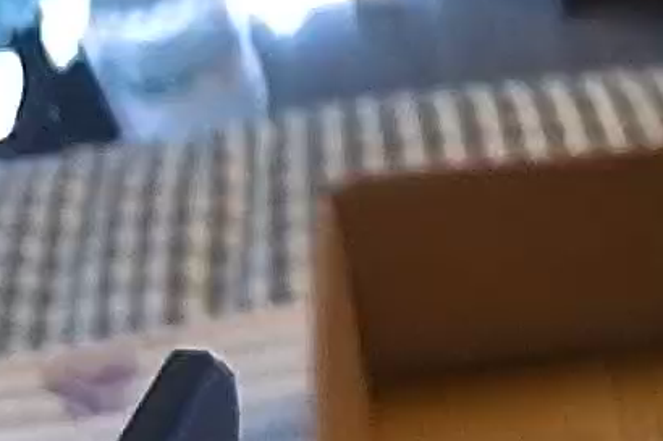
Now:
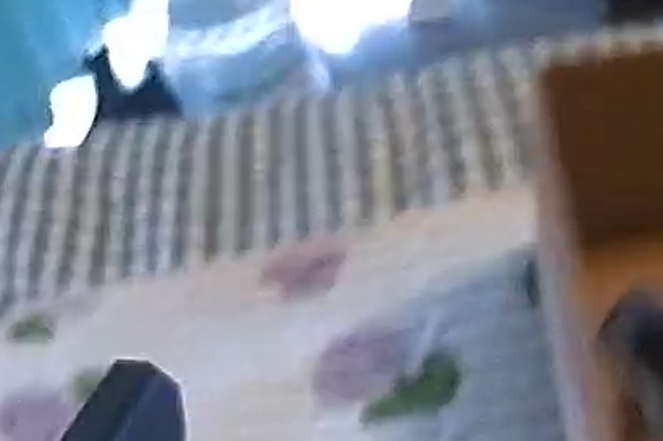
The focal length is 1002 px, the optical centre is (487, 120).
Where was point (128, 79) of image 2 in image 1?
[58, 57]
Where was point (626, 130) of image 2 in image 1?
[440, 262]
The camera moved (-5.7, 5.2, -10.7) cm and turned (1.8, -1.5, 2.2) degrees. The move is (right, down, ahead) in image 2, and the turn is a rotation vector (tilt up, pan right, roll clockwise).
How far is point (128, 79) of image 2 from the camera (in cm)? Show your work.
Same point in image 1: (58, 57)
Lens distortion: too large to triangulate
Estimated depth: about 196.0 cm
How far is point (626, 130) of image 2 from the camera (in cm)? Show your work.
Same point in image 1: (440, 262)
Lens distortion: small
With the camera's turn undone = (440, 262) rotated by (-1.8, 1.5, -2.2) degrees = (472, 295)
Disparity in y = 295 - 130 = 165 px
Pixels from centre = 295 - 120 = 175 px
Depth = (focal length * move down - pixels from centre * move ahead) / disparity = (1002 * 5.2 - 175 * (-10.7)) / 165 = (5210.4 - (-1872.5)) / 165 = 7082.9 / 165 = 42.9 cm
